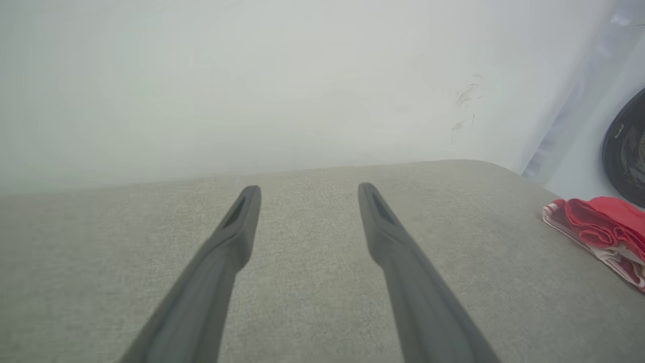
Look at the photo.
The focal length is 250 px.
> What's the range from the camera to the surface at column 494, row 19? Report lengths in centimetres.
59.8
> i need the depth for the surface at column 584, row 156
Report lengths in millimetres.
781
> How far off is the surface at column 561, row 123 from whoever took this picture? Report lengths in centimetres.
83.0
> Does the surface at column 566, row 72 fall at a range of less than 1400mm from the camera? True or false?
true
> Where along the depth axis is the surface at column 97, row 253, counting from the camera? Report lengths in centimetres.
22.4
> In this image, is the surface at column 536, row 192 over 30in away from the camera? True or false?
false
